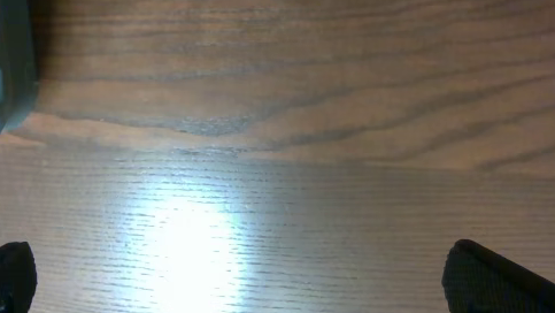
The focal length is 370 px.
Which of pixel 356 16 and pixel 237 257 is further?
pixel 237 257

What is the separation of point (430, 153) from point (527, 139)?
5.4 centimetres

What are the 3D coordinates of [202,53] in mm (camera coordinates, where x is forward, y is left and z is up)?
(226, 47, 64)

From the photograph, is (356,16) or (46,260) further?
(46,260)

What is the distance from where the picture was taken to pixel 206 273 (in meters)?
0.26

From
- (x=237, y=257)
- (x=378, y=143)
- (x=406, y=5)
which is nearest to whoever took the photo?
(x=406, y=5)

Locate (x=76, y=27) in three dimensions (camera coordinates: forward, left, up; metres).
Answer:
(0.226, 0.130, 0.084)

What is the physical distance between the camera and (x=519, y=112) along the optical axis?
22.5 centimetres

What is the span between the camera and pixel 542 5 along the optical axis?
0.692 feet

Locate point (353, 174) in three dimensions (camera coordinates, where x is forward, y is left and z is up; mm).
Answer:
(240, -47, -11)

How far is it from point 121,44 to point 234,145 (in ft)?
0.32

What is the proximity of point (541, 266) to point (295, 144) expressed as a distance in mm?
169

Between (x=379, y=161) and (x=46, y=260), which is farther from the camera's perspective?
(x=46, y=260)

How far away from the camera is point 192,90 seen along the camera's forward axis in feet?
0.76

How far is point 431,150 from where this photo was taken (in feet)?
0.77

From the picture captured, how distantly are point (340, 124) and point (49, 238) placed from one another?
225mm

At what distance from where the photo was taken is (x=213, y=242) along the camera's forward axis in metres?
0.26

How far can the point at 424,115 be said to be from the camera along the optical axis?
0.23 metres

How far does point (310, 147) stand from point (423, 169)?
0.228ft

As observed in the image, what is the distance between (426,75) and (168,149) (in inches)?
6.53

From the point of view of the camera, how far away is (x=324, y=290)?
0.26m

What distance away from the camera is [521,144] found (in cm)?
23.0

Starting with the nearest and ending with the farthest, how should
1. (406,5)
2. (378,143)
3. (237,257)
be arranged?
(406,5) → (378,143) → (237,257)
